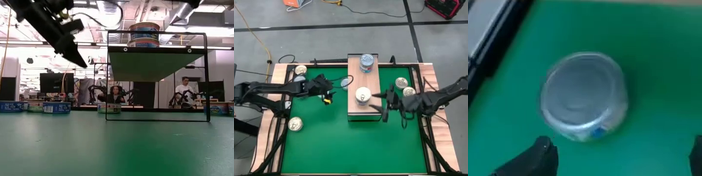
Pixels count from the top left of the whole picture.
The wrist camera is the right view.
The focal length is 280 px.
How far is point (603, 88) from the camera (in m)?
0.263
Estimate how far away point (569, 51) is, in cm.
33.6
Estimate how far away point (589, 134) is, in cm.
25.8
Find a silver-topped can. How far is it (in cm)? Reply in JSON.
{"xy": [583, 107], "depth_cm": 25.9}
